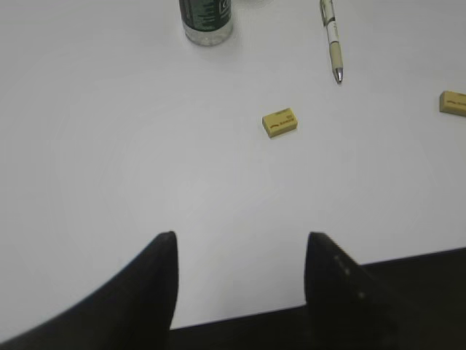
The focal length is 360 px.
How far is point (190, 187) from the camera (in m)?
0.350
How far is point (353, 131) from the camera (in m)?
0.379
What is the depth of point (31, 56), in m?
0.421
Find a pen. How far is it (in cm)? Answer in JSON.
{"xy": [330, 16], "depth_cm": 43.8}
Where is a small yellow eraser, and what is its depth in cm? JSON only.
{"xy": [282, 122], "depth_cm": 37.1}
